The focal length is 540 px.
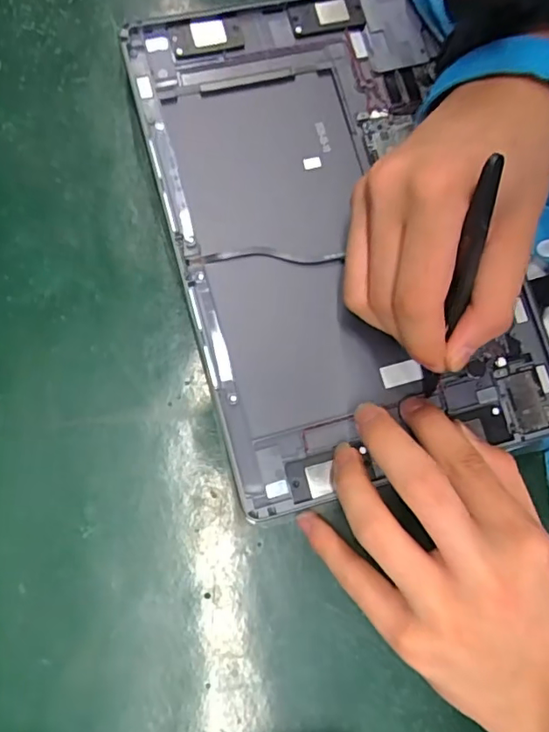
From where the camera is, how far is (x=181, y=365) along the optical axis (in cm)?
26.7

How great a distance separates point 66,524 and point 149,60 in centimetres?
23.4

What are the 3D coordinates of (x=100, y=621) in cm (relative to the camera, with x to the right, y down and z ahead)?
(-7.9, 11.7, 24.1)

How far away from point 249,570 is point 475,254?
0.566 ft

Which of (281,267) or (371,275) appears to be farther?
(281,267)

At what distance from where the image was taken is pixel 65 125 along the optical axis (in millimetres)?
288

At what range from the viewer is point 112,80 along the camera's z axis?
0.965ft

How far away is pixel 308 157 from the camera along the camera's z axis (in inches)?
11.12

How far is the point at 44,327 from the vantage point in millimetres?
265

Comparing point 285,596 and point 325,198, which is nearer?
point 285,596

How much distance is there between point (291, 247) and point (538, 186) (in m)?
0.11

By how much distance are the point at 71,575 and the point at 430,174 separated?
0.744 ft

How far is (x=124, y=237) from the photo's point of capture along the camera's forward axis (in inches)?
10.95

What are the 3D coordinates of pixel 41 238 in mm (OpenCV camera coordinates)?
(-116, -63, 273)

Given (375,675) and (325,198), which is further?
(325,198)

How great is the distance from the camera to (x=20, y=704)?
23.1 cm

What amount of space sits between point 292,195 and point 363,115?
0.06 meters

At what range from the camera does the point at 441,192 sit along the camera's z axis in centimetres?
19.1

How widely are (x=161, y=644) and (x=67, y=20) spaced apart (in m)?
0.32

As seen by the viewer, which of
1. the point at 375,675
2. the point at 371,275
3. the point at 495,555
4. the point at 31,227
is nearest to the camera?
the point at 495,555

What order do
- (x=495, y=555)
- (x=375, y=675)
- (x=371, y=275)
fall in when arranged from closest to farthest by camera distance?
(x=495, y=555)
(x=371, y=275)
(x=375, y=675)

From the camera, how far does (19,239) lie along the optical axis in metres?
0.27

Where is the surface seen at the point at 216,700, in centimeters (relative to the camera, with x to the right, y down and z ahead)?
(-2.6, 15.3, 23.9)
